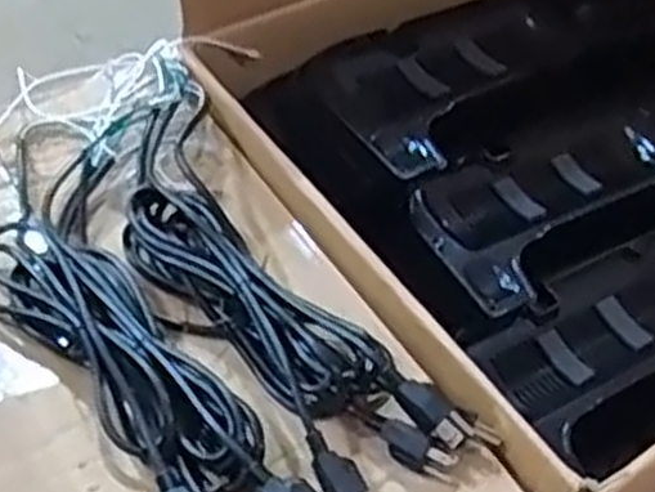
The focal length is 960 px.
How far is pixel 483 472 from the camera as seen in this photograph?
62.8cm

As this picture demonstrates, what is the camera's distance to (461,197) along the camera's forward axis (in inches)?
33.56

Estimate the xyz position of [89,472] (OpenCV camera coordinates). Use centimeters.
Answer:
(-15.7, 14.9, 63.9)

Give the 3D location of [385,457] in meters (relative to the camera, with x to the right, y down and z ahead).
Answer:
(0.039, 0.144, 0.645)

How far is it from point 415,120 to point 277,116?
122mm

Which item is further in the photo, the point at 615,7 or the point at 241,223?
the point at 615,7

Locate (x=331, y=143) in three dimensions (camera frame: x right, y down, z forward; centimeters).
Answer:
(0.4, -8.6, 81.9)

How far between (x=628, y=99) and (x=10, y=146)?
1.910ft

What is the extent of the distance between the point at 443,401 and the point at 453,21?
0.470 metres

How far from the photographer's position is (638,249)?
2.802 feet

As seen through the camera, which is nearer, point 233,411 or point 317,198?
point 233,411

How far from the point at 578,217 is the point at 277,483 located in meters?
0.397

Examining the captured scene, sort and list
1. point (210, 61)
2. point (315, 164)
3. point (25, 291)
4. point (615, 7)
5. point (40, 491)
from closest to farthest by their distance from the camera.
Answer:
1. point (40, 491)
2. point (25, 291)
3. point (315, 164)
4. point (210, 61)
5. point (615, 7)

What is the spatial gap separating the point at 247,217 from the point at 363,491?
0.872 ft

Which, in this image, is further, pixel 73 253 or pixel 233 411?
pixel 73 253

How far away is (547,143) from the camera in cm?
90.1

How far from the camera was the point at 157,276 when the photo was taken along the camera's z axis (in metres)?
0.746

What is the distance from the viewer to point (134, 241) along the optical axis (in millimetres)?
757

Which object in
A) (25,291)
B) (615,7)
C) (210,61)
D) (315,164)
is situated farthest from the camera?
(615,7)

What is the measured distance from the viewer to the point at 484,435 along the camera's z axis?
0.637 meters

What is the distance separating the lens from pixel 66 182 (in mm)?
791

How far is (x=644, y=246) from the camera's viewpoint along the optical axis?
2.805 ft

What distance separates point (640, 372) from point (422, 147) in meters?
0.260
